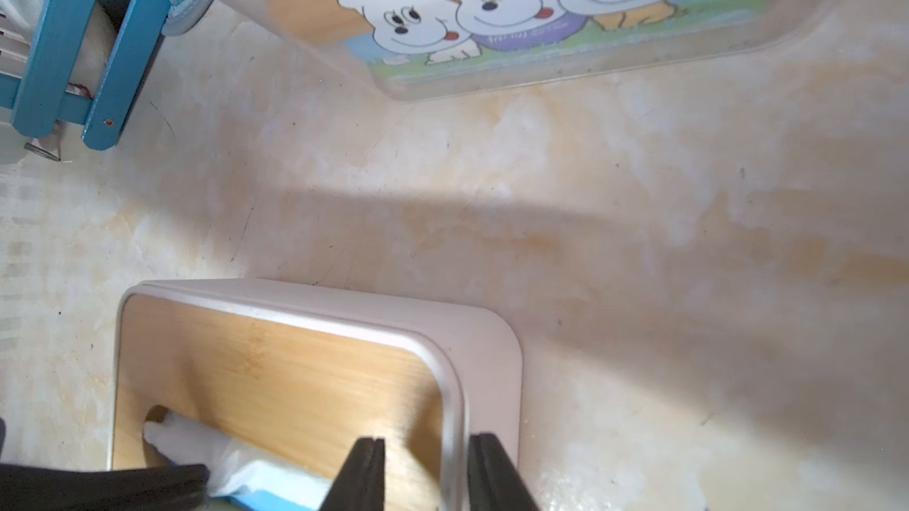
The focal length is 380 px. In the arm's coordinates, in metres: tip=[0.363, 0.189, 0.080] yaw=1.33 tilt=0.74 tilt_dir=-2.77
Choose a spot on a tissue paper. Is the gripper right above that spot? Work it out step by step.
Tissue paper: pixel (202, 445)
Spot straight below the gripper: (429, 461)
Error right in the image ≈ -0.097 m
Error up in the image ≈ -0.013 m (as if seen from straight overhead; perspective puts the point's pixel above the landing spot)
Image right, in the arm's axes = (cos(yaw), sin(yaw)) = (cos(1.33), sin(1.33)) = (0.238, 0.971)
Image up, in the arm's axes = (-sin(yaw), cos(yaw)) = (-0.971, 0.238)
Move = error right · image right + error up · image up = -0.097 · (0.238, 0.971) + (-0.013) · (-0.971, 0.238) = (-0.010, -0.097) m
New position = tip + move = (0.363, 0.189) + (-0.010, -0.097) = (0.353, 0.092) m
Distance to move = √((-0.010)² + (-0.097)²) = 0.098 m
Lined up (within 0.02 m)? 0.098 ≥ 0.02, so no
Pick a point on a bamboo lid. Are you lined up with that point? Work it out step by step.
Bamboo lid: pixel (284, 380)
Spot straight below the gripper: (429, 461)
Error right in the image ≈ -0.054 m
Error up in the image ≈ 0.014 m
Image right, in the arm's axes = (cos(yaw), sin(yaw)) = (cos(1.33), sin(1.33)) = (0.238, 0.971)
Image up, in the arm's axes = (-sin(yaw), cos(yaw)) = (-0.971, 0.238)
Move = error right · image right + error up · image up = -0.054 · (0.238, 0.971) + 0.014 · (-0.971, 0.238) = (-0.026, -0.049) m
New position = tip + move = (0.363, 0.189) + (-0.026, -0.049) = (0.337, 0.140) m
Distance to move = √((-0.026)² + (-0.049)²) = 0.055 m
Lined up (within 0.02 m)? 0.055 ≥ 0.02, so no
